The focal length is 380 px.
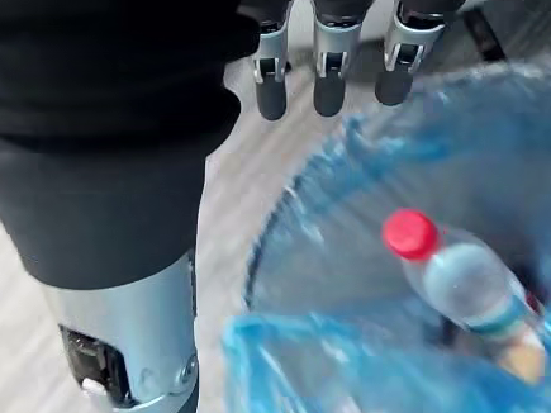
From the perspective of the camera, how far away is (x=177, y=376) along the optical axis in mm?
92

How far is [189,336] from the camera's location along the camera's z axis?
0.299 ft

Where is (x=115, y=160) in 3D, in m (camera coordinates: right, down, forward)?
(-0.021, -0.006, 0.050)

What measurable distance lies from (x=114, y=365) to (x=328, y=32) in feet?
0.453

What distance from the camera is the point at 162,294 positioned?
0.253 feet

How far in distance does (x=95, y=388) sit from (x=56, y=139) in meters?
0.063

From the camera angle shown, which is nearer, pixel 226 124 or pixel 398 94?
pixel 226 124

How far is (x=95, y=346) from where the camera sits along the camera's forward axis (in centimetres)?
7.9

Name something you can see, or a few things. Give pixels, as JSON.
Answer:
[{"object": "red cap", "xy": [412, 235]}]

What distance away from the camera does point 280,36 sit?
0.436 ft

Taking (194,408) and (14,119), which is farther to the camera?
(194,408)

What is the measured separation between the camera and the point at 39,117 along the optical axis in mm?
45

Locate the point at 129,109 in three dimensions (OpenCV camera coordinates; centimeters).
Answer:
(-1.8, -1.2, 4.7)

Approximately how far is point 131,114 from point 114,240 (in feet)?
0.082

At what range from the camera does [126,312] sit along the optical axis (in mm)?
75

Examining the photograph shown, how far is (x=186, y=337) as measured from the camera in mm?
90

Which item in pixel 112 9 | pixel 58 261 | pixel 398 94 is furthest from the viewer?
pixel 398 94

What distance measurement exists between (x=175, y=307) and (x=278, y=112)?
0.402 ft
